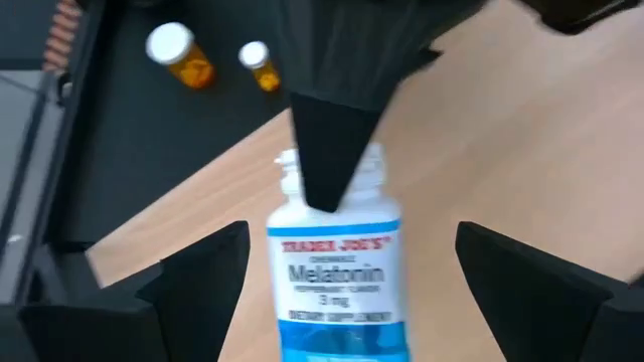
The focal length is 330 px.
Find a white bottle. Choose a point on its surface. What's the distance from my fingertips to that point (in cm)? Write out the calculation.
Where the fingertips would meet: at (354, 241), depth ≈ 11.0 cm
White bottle: at (336, 250), depth ≈ 10.4 cm
Forward = object depth - fingertip depth = 10.4 - 11.0 = -0.6 cm
Right of the fingertips ≈ -0.6 cm
Down from the fingertips ≈ 0.2 cm
Total distance = √(forward² + right² + down²) = √((-0.6)² + (-0.6)² + 0.2²) = 0.9 cm
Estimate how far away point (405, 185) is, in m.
0.194
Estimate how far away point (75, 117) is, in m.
0.397
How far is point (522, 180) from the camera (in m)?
0.185
